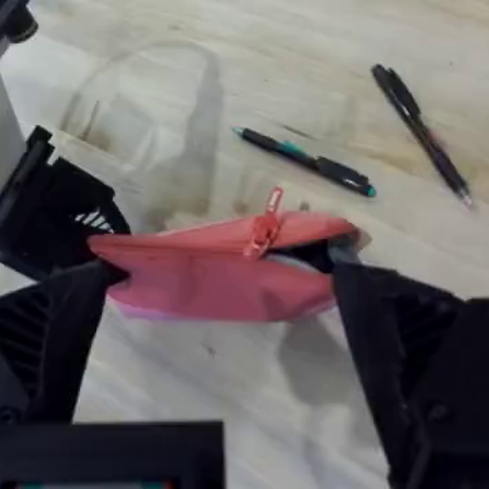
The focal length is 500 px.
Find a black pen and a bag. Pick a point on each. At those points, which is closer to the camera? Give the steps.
Black pen: pixel (390, 82), depth ≈ 41.8 cm
Bag: pixel (239, 270), depth ≈ 36.1 cm
Comparison: 36.1 < 41.8
Answer: bag
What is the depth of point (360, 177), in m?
0.42
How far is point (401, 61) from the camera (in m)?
0.42
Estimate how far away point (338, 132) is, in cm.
43.4
